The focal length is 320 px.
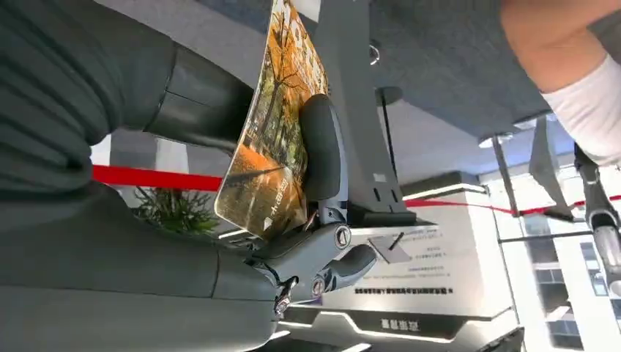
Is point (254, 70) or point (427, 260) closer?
point (254, 70)

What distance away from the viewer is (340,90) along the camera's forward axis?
1134 millimetres

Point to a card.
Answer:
[274,140]

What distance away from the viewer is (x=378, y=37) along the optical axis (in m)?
1.701

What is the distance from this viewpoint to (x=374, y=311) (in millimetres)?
5416

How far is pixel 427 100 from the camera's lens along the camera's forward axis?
2.509 meters

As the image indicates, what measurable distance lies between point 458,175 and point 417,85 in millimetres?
3071

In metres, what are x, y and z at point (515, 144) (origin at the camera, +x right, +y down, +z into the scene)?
(2.486, -0.410, 3.831)

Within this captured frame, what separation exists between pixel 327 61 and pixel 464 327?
450.4cm

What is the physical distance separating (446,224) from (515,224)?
1.124 m

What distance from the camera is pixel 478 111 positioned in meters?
2.819

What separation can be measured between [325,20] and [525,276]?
497.0 centimetres

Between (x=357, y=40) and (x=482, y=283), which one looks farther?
(x=482, y=283)

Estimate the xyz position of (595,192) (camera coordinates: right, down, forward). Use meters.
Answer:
(1.261, 0.063, 1.397)

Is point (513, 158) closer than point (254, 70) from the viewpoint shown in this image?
No

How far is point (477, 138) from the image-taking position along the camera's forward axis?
3.541 m

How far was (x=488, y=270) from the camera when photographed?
172.95 inches

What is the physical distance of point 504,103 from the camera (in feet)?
8.807
